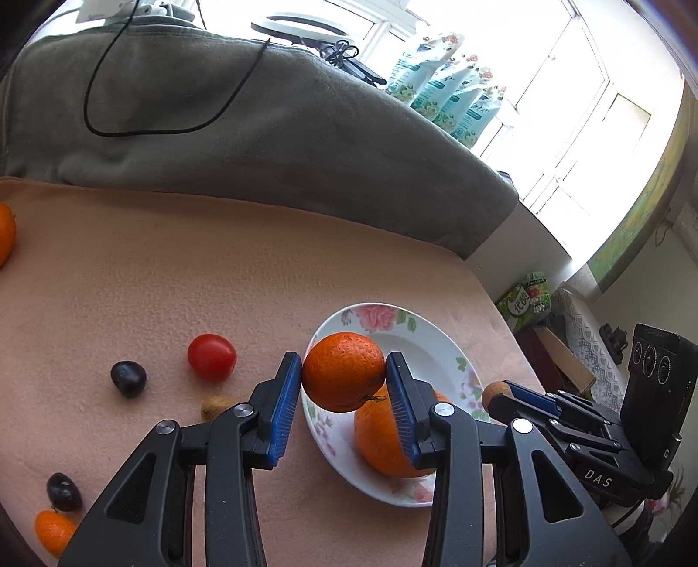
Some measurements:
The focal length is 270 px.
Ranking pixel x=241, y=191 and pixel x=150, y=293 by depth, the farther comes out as pixel x=241, y=191.
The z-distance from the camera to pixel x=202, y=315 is 0.19m.
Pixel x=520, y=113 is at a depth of 1.02m.
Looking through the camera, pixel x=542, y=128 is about 1.10m away.
